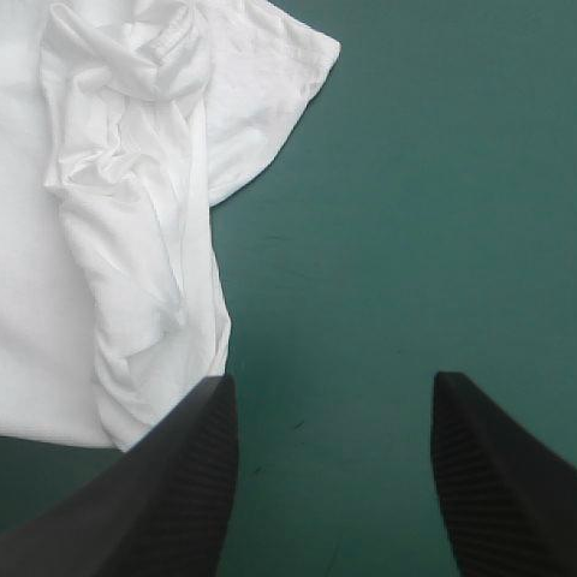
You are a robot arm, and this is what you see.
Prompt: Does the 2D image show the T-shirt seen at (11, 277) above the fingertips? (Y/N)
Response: Y

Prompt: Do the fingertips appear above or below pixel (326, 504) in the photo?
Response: above

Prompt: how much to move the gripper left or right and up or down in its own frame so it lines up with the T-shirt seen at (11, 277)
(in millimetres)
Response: left: 162 mm and down: 44 mm

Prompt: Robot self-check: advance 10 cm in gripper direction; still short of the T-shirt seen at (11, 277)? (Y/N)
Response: Y

